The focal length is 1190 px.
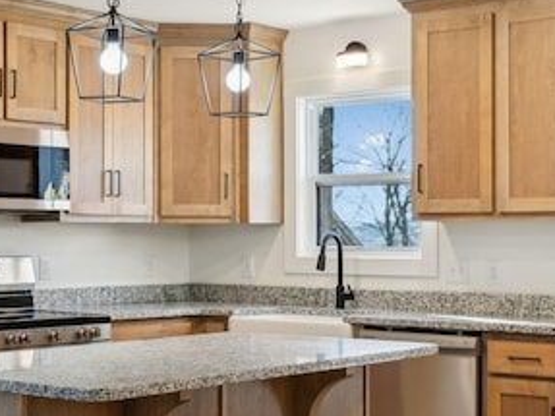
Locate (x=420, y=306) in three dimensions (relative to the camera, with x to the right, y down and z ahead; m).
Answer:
(0.69, 0.48, 5.85)

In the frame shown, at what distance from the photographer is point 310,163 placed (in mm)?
6429

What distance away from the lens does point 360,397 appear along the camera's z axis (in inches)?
163

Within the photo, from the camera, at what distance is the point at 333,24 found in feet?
20.5

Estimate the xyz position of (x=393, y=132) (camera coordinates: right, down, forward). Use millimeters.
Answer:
(585, -382, 6155)

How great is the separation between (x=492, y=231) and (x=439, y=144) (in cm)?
50

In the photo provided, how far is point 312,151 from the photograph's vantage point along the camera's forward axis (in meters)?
6.43

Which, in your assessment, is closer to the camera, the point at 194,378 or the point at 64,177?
the point at 194,378

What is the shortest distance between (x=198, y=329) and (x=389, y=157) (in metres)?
1.32

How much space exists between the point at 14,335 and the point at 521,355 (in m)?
2.10

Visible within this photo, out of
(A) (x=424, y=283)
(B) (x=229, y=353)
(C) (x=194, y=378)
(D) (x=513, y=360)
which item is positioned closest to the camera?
(C) (x=194, y=378)

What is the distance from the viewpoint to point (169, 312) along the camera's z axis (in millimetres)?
5775

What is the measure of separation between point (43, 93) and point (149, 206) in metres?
0.87

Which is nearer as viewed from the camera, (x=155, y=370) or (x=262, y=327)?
(x=155, y=370)

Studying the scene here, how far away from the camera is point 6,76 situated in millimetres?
5401

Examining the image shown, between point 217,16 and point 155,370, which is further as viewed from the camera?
point 217,16

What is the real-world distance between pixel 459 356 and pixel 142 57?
7.44 feet

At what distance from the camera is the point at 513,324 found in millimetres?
4986

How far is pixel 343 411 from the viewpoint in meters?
4.05

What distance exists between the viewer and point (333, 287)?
6215mm

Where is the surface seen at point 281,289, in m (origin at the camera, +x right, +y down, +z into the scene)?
(0.02, 0.44, 6.40)

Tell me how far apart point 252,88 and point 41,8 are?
1.22 m

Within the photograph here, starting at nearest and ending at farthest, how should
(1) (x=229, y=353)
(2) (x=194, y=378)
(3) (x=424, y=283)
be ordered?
(2) (x=194, y=378)
(1) (x=229, y=353)
(3) (x=424, y=283)
